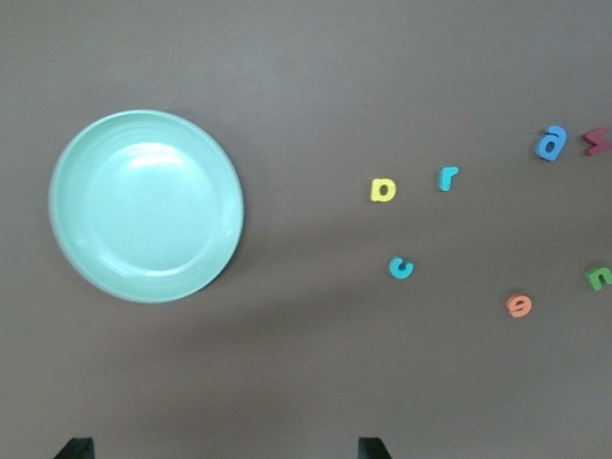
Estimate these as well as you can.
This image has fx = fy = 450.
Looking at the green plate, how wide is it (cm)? 20.0 cm
